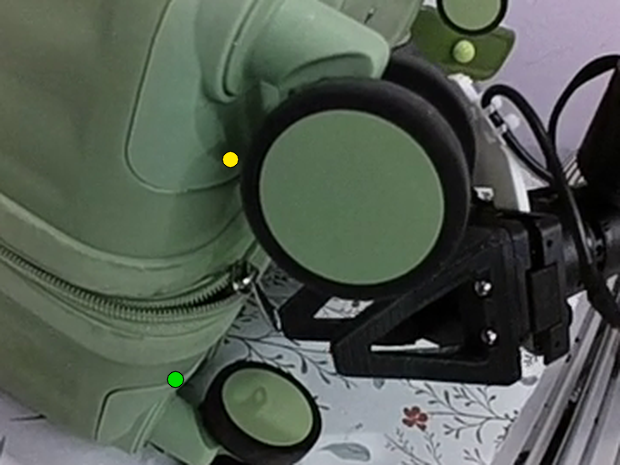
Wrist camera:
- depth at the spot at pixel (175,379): 21.6 cm
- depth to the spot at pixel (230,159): 16.4 cm
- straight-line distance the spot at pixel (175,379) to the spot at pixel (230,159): 9.7 cm
